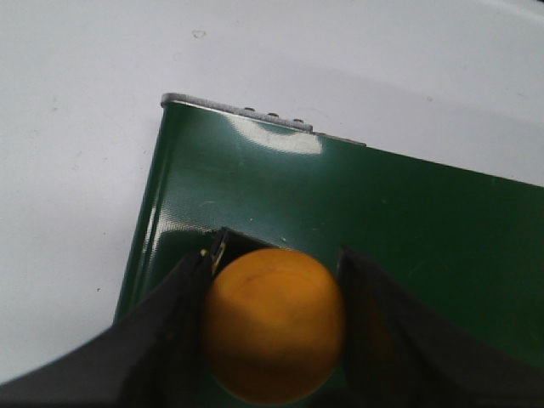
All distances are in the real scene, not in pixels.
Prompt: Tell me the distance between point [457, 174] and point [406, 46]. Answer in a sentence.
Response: A straight line from point [457, 174] to point [406, 46] would be 136 millimeters long.

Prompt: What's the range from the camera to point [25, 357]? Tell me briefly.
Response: Looking through the camera, point [25, 357] is about 247 millimeters away.

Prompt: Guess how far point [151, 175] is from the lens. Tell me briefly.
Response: Point [151, 175] is at a depth of 213 millimeters.

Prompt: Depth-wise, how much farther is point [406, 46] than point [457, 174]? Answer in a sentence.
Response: The distance from the camera to point [406, 46] exceeds that to point [457, 174] by 88 millimeters.

